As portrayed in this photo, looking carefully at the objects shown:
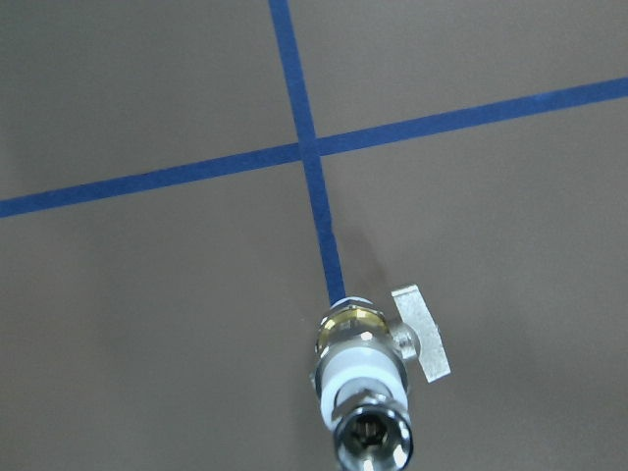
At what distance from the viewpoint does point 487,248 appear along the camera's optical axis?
10.11 inches

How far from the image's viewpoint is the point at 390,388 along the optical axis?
6.84 inches

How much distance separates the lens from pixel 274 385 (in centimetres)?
27.8

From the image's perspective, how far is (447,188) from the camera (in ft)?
0.83

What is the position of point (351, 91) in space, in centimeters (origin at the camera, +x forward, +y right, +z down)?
(24.8, 2.1, -7.8)

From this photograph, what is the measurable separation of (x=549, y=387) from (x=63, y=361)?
0.976 feet

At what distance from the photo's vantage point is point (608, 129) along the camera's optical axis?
0.796 feet

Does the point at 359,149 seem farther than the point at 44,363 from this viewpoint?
No

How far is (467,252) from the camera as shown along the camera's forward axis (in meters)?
0.26

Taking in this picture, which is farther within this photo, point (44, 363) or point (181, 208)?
point (44, 363)

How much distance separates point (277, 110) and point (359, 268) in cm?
10.1

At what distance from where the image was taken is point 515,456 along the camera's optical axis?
275mm

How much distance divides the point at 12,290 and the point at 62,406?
0.08m

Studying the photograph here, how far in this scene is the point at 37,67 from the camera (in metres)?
0.26

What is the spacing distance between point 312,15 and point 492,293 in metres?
0.18

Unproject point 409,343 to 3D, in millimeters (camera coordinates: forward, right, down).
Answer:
(208, 44, 50)

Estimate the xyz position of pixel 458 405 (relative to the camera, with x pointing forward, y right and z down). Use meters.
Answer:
(0.272, 0.087, 0.103)

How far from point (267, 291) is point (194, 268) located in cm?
4.5

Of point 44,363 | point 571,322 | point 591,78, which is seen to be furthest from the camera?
point 44,363

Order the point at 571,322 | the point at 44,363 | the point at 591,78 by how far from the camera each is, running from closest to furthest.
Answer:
1. the point at 591,78
2. the point at 571,322
3. the point at 44,363

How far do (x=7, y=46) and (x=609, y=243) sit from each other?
0.36m

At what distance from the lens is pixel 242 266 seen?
267 millimetres

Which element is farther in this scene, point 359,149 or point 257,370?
point 257,370
